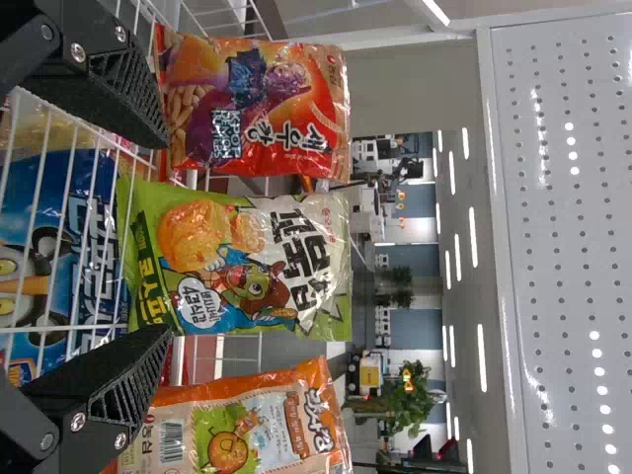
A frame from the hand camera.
Relative to the camera, the green bag at pixel (243, 262) sits at a depth of 37 centimeters.
From the viewpoint of this photo, the point at (303, 397) is 39 centimeters away.
The depth at the point at (288, 373) is 40 centimeters.
Along the camera's viewing axis, the point at (612, 52) is 41 centimeters out.
Comparing how far the point at (262, 413) and the point at (518, 25) are from the camera, the farther is the point at (518, 25).
Straight-line distance, the point at (518, 25) to the green bag at pixel (243, 262): 40 centimeters.
